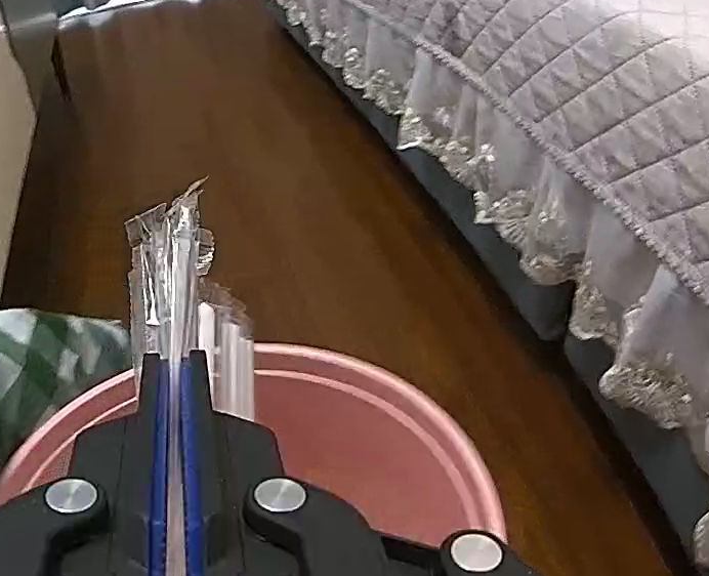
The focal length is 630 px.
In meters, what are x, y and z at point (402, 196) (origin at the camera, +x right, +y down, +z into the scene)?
(0.076, -0.139, 0.968)

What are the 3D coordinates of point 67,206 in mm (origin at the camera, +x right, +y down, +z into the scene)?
(-478, -134, 969)

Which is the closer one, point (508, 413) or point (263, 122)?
point (508, 413)

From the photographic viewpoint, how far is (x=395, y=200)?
959 millimetres

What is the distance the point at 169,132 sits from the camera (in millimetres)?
1164

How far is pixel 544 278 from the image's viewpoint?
58.5cm

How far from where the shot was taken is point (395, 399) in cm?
33.3

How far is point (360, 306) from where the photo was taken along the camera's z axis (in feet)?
2.587

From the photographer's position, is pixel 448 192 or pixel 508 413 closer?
pixel 508 413

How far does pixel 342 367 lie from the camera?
13.48 inches

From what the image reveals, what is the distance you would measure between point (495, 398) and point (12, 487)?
1.695ft

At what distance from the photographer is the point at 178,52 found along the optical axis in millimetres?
1520

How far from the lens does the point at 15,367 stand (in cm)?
30.9

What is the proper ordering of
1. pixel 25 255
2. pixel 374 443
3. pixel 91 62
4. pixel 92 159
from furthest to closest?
pixel 91 62, pixel 92 159, pixel 25 255, pixel 374 443

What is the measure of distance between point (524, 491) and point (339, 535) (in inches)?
22.20

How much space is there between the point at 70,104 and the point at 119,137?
267mm

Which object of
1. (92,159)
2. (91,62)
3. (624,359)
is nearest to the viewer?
(624,359)

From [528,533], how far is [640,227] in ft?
0.963

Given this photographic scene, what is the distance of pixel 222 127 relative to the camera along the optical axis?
1.170 metres

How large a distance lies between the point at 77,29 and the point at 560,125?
1790 millimetres

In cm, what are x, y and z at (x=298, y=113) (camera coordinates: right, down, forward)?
(-10.3, -34.1, 120.2)

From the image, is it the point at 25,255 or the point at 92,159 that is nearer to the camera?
the point at 25,255

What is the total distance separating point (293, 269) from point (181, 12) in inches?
54.24
